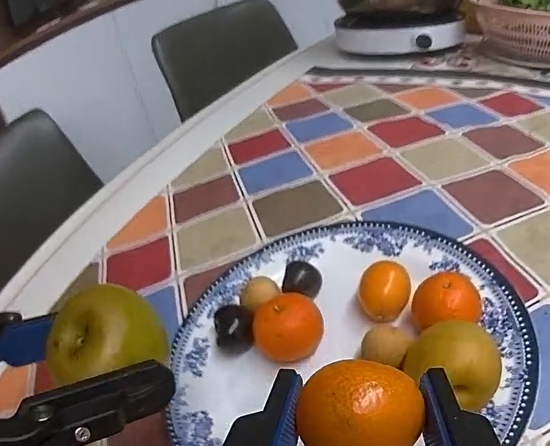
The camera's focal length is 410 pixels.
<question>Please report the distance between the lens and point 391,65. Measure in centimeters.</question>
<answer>63.8 centimeters</answer>
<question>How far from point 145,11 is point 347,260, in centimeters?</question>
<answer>108.6 centimeters</answer>
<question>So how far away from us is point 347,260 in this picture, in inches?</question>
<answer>11.1 inches</answer>
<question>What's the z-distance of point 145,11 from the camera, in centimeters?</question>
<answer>104.6 centimeters</answer>
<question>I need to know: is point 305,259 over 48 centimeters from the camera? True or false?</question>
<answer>false</answer>
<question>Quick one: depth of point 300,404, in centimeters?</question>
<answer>10.4 centimeters</answer>
